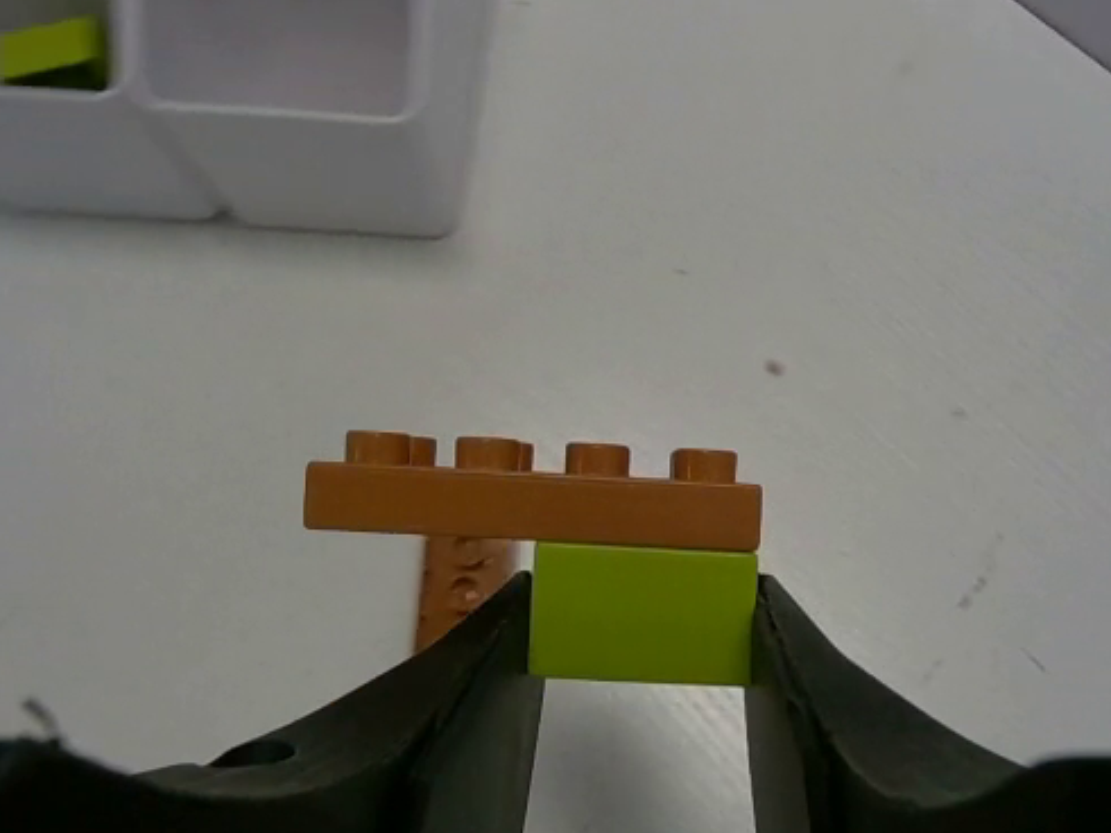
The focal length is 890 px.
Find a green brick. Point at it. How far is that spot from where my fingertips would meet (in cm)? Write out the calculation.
Where the fingertips would meet: at (646, 596), depth ~ 14.9 cm
Green brick: at (621, 614), depth ~ 12.4 cm
Forward = object depth - fingertip depth = 12.4 - 14.9 = -2.5 cm
Right of the fingertips ~ -0.2 cm
Down from the fingertips ~ 0.0 cm
Total distance = sqrt(forward**2 + right**2 + down**2) = sqrt((-2.5)**2 + (-0.2)**2 + 0.0**2) = 2.5 cm
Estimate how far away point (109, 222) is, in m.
0.35
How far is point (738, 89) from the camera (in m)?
0.39
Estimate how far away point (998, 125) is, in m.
0.39
